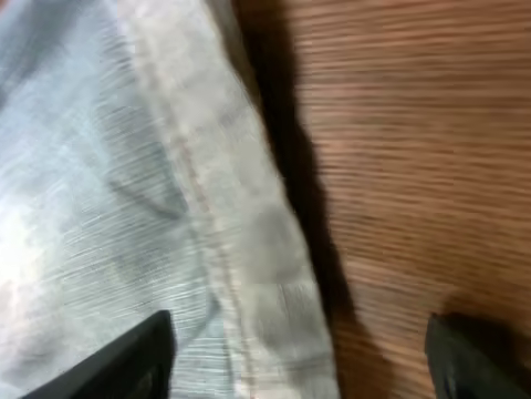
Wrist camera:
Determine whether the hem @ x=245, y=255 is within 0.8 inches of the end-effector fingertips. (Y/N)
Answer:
N.
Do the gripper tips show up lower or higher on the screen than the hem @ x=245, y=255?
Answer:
Lower.
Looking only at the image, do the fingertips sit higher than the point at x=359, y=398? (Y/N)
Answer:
Y.
